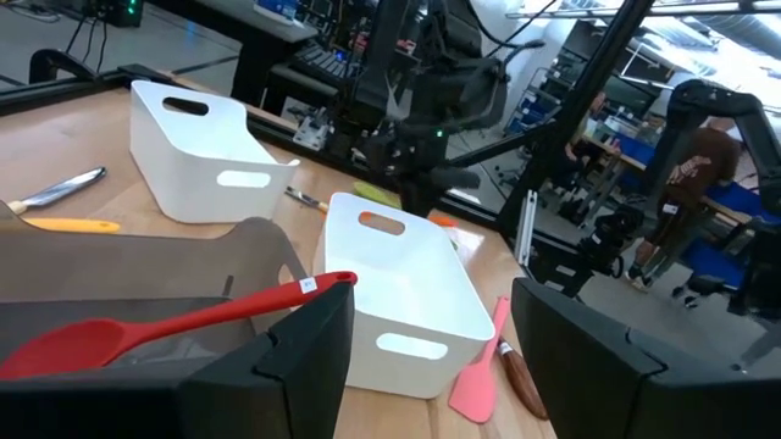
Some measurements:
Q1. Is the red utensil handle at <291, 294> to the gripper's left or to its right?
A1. left

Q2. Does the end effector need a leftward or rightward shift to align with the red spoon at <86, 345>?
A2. left

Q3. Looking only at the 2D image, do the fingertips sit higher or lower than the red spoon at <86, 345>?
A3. higher

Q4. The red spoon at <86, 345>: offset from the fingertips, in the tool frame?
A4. 19.1 cm to the left / 9.0 cm down / 9.4 cm forward

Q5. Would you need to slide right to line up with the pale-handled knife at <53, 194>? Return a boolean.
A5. false

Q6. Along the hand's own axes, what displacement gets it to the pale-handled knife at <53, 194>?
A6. 32.4 cm to the left / 4.2 cm down / 25.0 cm forward

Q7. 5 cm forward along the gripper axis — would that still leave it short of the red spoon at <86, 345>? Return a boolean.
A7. true

